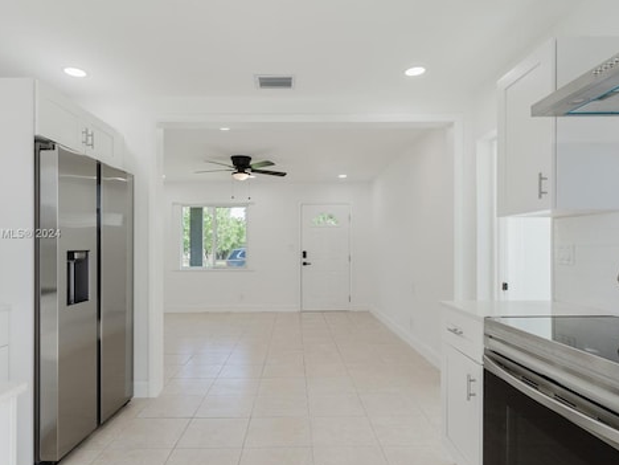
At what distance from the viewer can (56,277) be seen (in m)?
2.27

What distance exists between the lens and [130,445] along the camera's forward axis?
2542 millimetres

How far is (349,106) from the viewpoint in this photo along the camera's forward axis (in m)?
3.47

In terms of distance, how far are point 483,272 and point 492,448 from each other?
1.90 meters

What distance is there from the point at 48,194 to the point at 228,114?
63.9 inches

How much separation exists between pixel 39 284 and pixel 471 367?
2.34 metres

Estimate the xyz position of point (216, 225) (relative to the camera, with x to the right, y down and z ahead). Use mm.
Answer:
(-1805, -128, 7741)

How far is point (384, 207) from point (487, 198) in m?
3.41

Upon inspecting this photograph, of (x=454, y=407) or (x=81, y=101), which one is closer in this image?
(x=454, y=407)

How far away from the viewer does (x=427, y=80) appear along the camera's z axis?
3.05m

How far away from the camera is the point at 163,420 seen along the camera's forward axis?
291 centimetres

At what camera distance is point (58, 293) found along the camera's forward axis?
89.7 inches

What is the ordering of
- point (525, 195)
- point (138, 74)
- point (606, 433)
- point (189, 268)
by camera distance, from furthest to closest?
point (189, 268) → point (138, 74) → point (525, 195) → point (606, 433)

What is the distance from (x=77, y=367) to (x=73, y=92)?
7.13ft

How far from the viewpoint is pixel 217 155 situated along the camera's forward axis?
5551mm

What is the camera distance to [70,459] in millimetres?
2386

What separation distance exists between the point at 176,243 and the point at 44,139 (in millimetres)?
5445

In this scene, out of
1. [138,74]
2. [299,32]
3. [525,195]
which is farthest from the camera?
[138,74]

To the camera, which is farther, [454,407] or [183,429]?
[183,429]

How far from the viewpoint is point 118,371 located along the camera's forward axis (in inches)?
117

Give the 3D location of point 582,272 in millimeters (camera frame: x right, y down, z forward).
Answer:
(1414, 205, 2038)

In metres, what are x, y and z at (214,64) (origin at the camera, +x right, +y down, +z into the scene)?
(-0.65, -1.17, 2.77)

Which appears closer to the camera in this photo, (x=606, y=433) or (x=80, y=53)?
(x=606, y=433)
